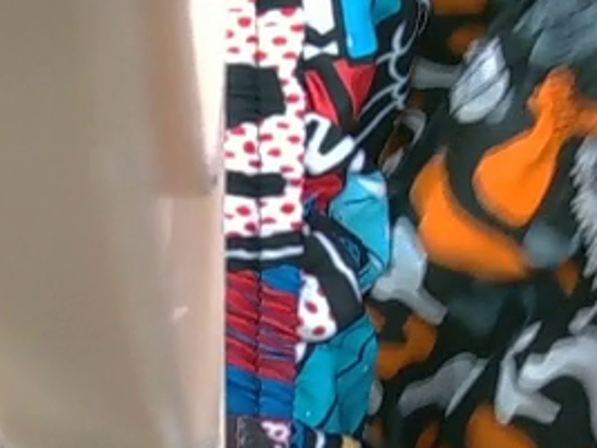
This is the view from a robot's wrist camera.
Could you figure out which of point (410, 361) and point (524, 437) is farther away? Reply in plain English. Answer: Looking at point (410, 361) and point (524, 437), the one further back is point (410, 361).
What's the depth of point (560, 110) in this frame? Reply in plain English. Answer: The distance between the camera and point (560, 110) comes out to 0.202 m.
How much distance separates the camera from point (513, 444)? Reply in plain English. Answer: From where the picture was taken, point (513, 444) is about 0.223 m away.
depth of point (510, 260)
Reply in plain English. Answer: Measured from the camera, point (510, 260) is 0.215 m away.
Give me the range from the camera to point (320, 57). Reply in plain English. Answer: Along the camera's viewing axis, point (320, 57) is 0.209 m out.
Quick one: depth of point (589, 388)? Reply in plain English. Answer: In this image, the depth of point (589, 388) is roughly 0.194 m.
